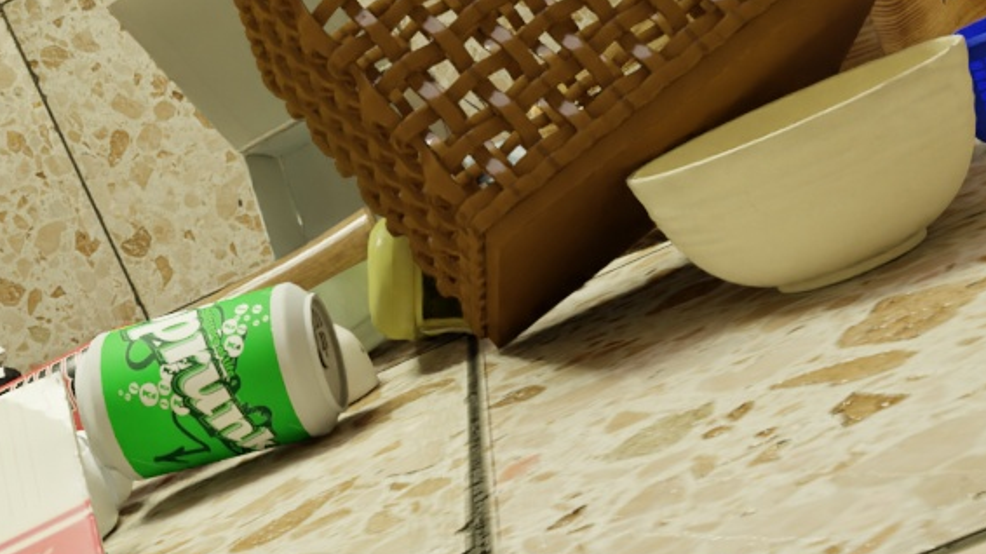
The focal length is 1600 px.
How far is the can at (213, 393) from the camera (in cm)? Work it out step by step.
Opposite edges: (81, 419), (342, 347)
Actual span ≈ 15.3 cm
Span in pixels = sqrt((342 - 81)^2 + (419 - 347)^2) = 271 px
Depth = focal length * actual span / span in pixels = 1600 * 15.3 / 271 = 90.3 cm
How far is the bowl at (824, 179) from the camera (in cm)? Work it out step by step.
Opposite edges: (638, 201), (968, 54)
Actual span ≈ 15.9 cm
Span in pixels = sqrt((968 - 638)^2 + (201 - 54)^2) = 361 px
Depth = focal length * actual span / span in pixels = 1600 * 15.9 / 361 = 70.5 cm
